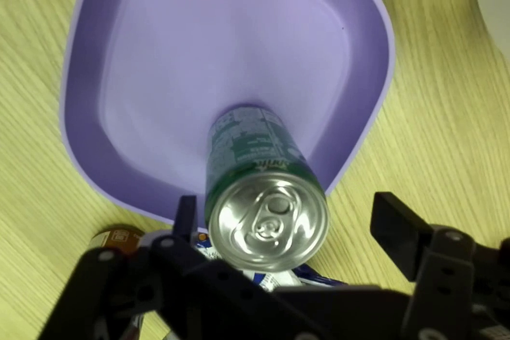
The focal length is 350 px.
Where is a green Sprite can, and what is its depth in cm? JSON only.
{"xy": [266, 207], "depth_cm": 15.4}
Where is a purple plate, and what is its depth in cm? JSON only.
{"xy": [174, 59], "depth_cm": 22.9}
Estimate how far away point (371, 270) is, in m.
0.311
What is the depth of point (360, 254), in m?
0.303
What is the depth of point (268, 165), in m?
0.153
